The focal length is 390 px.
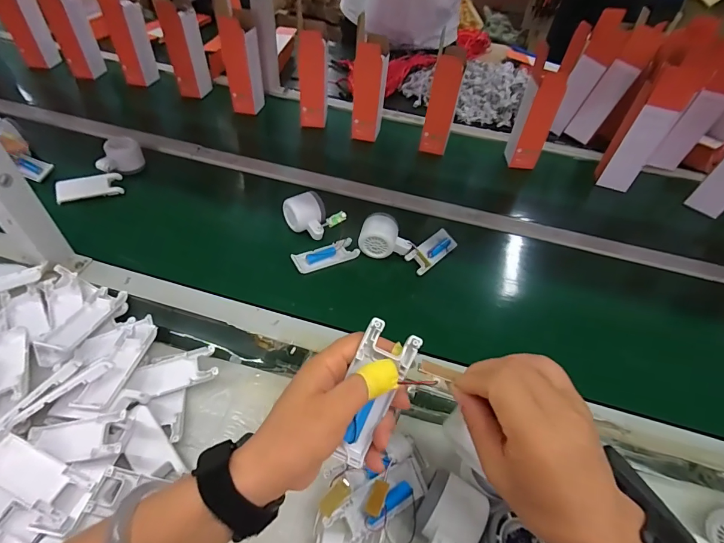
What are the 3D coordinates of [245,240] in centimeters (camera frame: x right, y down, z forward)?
(-20.0, -5.4, 66.4)

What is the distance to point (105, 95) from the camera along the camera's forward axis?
1.06 meters

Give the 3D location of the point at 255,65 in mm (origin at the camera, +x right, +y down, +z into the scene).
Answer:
(-242, -467, 876)

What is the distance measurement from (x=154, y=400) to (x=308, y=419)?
0.882 feet

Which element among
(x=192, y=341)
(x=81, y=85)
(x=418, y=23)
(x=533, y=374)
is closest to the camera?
(x=533, y=374)

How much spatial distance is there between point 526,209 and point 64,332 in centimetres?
98.8

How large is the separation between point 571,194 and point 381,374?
89.5cm

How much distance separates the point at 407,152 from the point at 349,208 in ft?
1.29

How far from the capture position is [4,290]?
50.4 centimetres

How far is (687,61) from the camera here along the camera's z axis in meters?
0.73

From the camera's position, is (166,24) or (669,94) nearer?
(669,94)

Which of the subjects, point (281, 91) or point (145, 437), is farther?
point (281, 91)

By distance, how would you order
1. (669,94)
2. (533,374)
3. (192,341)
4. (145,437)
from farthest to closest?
(669,94)
(192,341)
(145,437)
(533,374)

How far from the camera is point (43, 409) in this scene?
0.41 metres

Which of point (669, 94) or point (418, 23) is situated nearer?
point (669, 94)

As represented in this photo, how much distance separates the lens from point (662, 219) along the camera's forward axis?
936 mm

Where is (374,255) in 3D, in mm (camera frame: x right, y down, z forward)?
(20, -26, 618)

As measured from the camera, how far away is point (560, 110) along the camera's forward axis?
3.075 feet

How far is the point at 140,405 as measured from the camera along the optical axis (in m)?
0.41

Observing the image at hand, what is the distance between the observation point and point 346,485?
35.9cm

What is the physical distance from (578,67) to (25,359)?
3.660 feet

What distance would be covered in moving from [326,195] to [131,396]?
18.71 inches

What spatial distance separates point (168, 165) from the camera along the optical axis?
0.76 m
